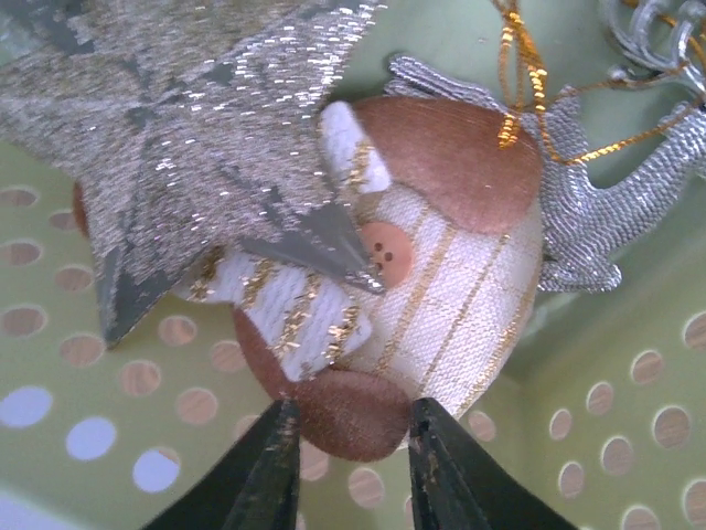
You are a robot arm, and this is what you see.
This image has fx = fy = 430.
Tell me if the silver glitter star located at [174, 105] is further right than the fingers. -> No
